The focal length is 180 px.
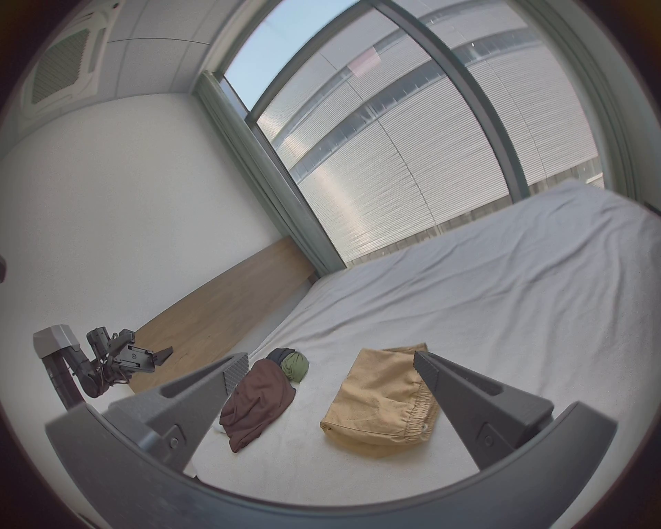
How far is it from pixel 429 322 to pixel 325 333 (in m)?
0.431

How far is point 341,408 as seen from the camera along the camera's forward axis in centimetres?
33.5

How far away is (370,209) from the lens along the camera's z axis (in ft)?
4.099

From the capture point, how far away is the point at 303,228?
1.404m

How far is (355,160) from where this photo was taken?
113.8 centimetres

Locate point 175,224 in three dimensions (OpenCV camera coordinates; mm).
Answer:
(-1006, -262, 928)

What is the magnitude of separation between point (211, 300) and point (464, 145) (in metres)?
1.763

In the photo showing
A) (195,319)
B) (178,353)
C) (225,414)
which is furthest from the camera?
(195,319)

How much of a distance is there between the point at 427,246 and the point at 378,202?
0.480 metres

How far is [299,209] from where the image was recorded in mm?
1358

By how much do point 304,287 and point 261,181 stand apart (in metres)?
0.957

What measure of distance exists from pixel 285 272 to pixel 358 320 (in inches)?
32.87

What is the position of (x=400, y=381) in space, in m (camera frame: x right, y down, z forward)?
(0.154, 0.254, 0.329)

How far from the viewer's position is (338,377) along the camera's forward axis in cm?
47.8

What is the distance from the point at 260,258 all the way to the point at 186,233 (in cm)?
54.9

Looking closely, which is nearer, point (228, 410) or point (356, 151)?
point (228, 410)

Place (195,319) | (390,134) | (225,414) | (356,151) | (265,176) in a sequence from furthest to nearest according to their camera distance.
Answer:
(265,176) > (356,151) > (390,134) > (195,319) > (225,414)

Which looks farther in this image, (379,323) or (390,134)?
(390,134)

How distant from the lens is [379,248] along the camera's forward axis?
135.7cm

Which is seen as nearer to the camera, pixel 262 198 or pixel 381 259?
pixel 381 259

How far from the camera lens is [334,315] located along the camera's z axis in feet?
2.754

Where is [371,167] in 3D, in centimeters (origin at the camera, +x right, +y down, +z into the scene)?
(28.6, -66.0, 111.1)

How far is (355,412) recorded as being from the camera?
304 millimetres
